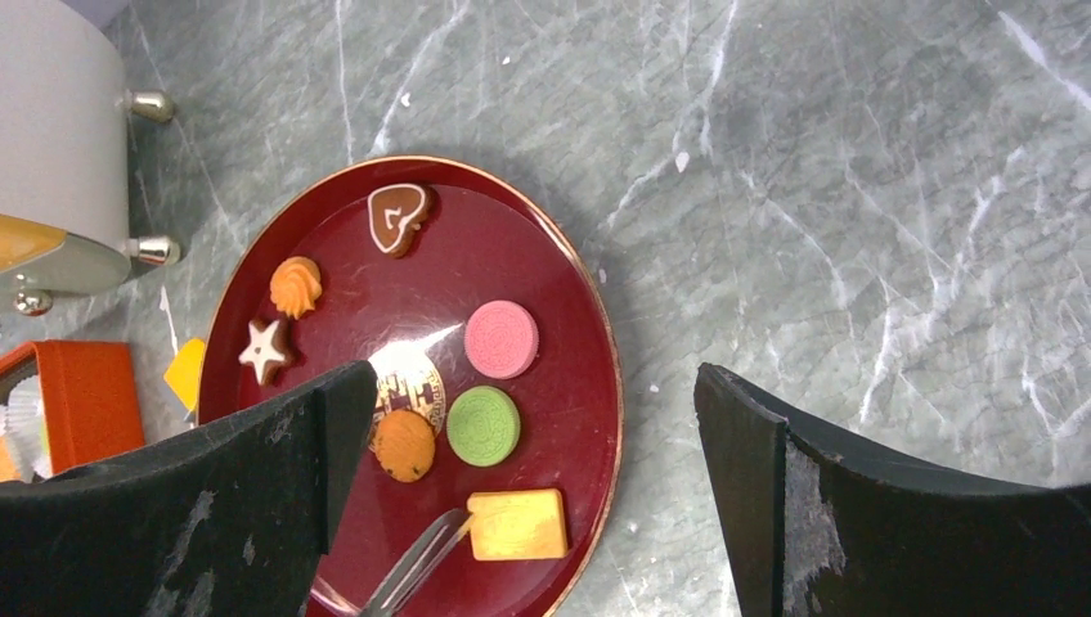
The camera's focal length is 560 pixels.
the yellow rectangle at pixel (516,523) physical width (mm) = 36
the orange swirl range from camera (mm) = 375
depth to the yellow rectangle at pixel (516,523) (mm) = 302
camera range to the pink round (mm) = 319
the yellow rectangle at pixel (516,523) to the orange swirl at pixel (297,279) straight line (mm) = 217
